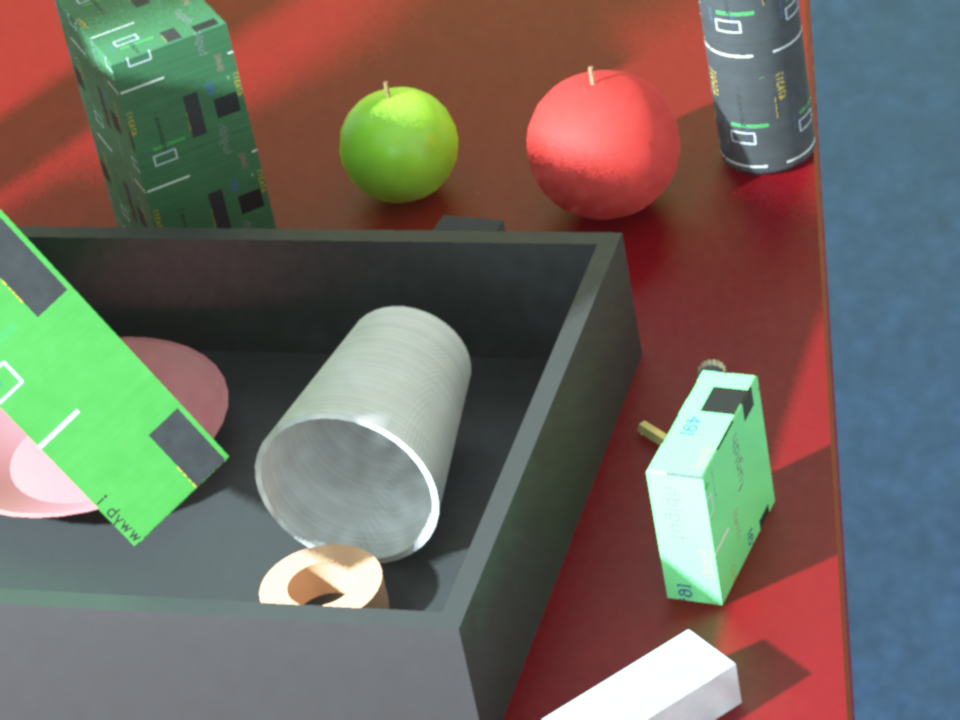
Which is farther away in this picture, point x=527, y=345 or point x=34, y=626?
Point x=527, y=345
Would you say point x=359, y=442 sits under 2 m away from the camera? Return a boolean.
True
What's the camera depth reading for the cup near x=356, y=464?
1.47 m
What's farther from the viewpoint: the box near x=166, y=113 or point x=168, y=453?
The box near x=166, y=113
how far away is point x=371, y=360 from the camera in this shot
1.42 m
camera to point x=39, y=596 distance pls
1.33 m
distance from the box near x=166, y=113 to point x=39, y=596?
0.35 m
